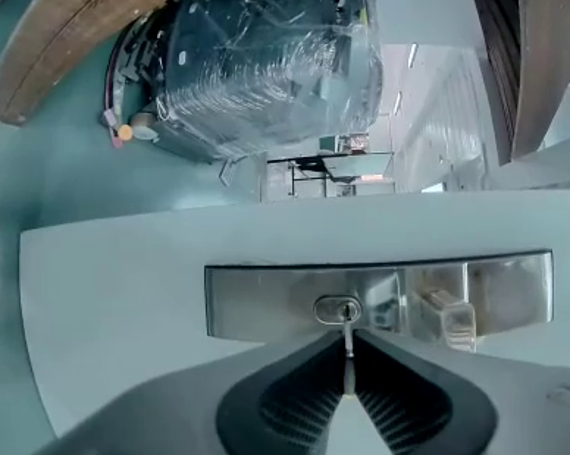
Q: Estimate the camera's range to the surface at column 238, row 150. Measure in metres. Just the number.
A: 1.138
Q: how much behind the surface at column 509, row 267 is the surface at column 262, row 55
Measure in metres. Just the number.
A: 0.466
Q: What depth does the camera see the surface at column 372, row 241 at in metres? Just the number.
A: 0.170
